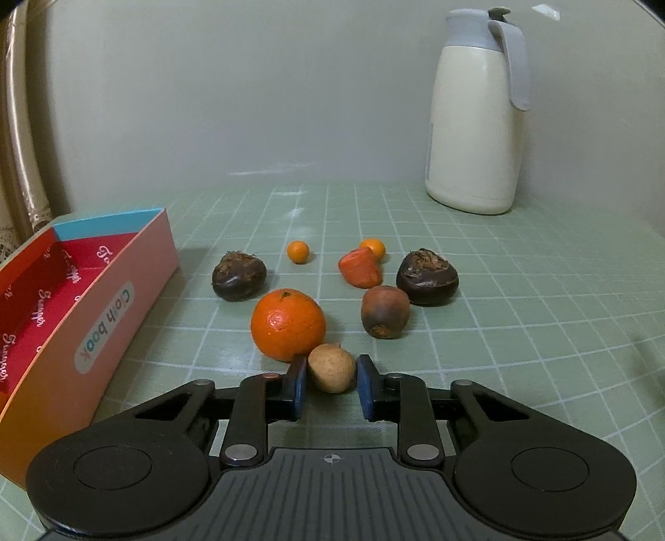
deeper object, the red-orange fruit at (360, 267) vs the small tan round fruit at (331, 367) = The red-orange fruit.
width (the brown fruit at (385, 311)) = 1.2 inches.
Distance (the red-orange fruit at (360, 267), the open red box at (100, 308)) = 7.1 inches.
